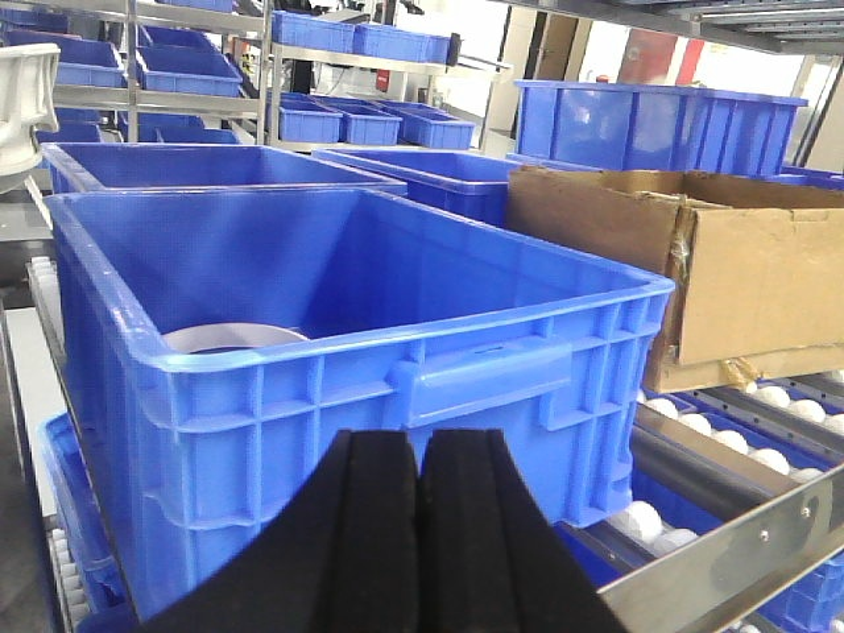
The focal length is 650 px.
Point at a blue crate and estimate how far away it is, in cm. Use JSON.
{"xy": [400, 336], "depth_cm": 29.7}
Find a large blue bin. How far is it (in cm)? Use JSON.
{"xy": [112, 165], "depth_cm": 101.1}
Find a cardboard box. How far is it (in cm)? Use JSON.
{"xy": [752, 249], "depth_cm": 64.5}
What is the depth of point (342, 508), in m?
0.094
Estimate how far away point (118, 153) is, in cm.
101.1
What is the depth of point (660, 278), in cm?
43.0
